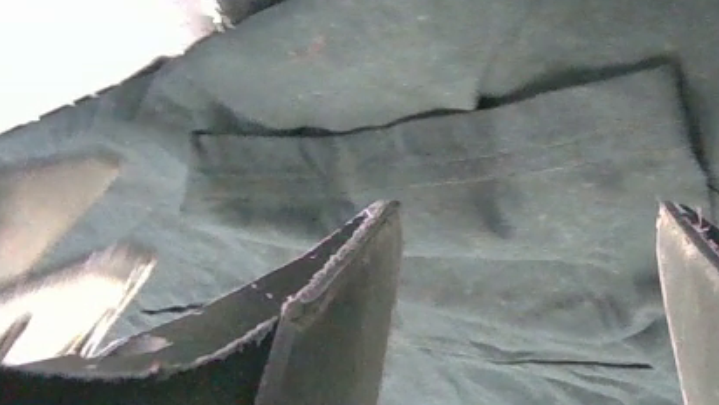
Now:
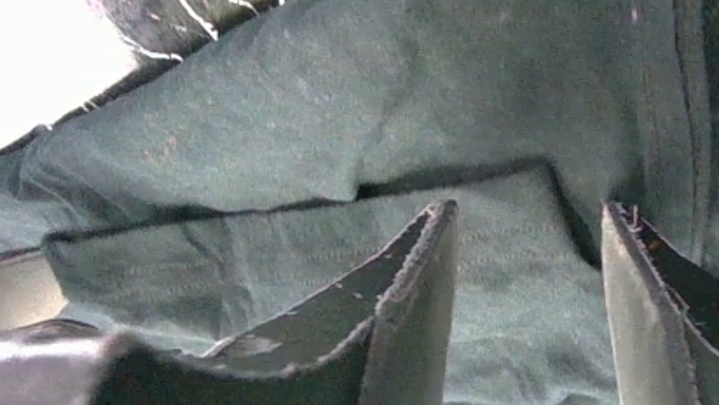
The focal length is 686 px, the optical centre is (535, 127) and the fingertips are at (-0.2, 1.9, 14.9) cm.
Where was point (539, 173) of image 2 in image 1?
[665, 69]
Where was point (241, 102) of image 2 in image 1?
out of view
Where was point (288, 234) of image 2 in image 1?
[406, 142]
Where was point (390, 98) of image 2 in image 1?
out of view
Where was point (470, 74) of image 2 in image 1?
out of view
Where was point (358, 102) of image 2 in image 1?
out of view
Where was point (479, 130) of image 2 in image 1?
[611, 27]
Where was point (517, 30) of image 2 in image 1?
out of view
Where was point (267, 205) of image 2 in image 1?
[386, 118]
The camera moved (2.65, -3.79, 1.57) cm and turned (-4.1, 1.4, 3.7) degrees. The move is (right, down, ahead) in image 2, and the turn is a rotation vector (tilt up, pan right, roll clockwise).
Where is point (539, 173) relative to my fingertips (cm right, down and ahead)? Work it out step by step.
In image 1: (665, 69)
Lens distortion: small
Corrected for the turn = (665, 69) rotated by (4.1, -1.4, -3.7) degrees = (643, 12)
Shift in y = 12 - 173 = -161 px
Pixels from centre = 12 - 127 = -115 px
Depth = (focal length * move down - pixels from centre * move ahead) / shift = (686 * (-3.79) - (-115) * 1.57) / (-161) = (-2599.94 - (-180.55)) / (-161) = -2419.39 / (-161) = 15.0 cm
Right of the camera = (x - centre x) * depth / focal length = (539 - 535) * 15.0 / 686 = 0.1 cm
Down from the camera = (y - centre y) * depth / focal length = (173 - 127) * 15.0 / 686 = 1.0 cm
Offset = (right, down, depth) - fingertips = (0.1, 1.0, 15.0) - (-0.2, 1.9, 14.9) = (0.3, -0.9, 0.1) cm
Between the fingers? maybe
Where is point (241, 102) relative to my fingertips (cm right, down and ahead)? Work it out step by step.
In image 1: out of view, so can't triangulate
Depth by eye: about 16.8 cm
Right of the camera = (x - centre x) * depth / focal length = (241 - 535) * 16.8 / 686 = -7.2 cm
Down from the camera = (y - centre y) * depth / focal length = (102 - 127) * 16.8 / 686 = -0.6 cm
Offset = (right, down, depth) - fingertips = (-7.2, -0.6, 16.8) - (-0.2, 1.9, 14.9) = (-7.0, -2.5, 1.9) cm
Between the fingers? no
